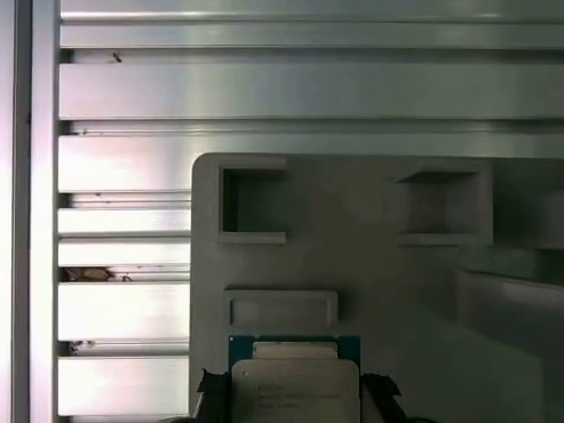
Input: At what distance from the camera does the spot at (x=373, y=231) appear? Measure in inches. Digits only.
Output: 9.5
Input: Estimate how far from the lens the spot at (x=16, y=182) is. Measure in inches. Digits only.
Output: 9.4
Input: Estimate how far from the lens the spot at (x=437, y=337) is. Measure in inches. Digits only.
Output: 9.5
Input: Checking: how far is the spot at (x=21, y=175) from my camera right now? Measure in inches. Digits only.
Output: 9.4
Input: i need the depth for the spot at (x=39, y=233)
Measure in inches. Digits only.
Output: 9.4
Input: From where this photo was taken, how far away is the spot at (x=58, y=316)? Measure in inches. Digits only.
Output: 9.3
Input: Judge whether the spot at (x=175, y=392) lies more than 20 in away from the camera. True or false?
Output: False.
